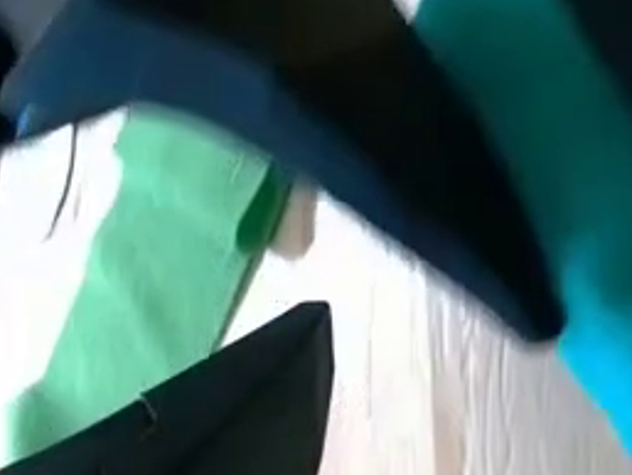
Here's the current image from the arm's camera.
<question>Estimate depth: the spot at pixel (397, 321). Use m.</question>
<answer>0.16 metres</answer>
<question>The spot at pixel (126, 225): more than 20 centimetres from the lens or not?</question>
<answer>yep</answer>
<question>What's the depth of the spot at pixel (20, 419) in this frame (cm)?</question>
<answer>30 centimetres</answer>
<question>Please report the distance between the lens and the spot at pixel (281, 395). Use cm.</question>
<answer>9 centimetres</answer>
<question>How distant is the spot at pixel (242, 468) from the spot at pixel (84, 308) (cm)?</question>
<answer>23 centimetres</answer>
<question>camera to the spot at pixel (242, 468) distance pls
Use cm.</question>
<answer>8 centimetres</answer>
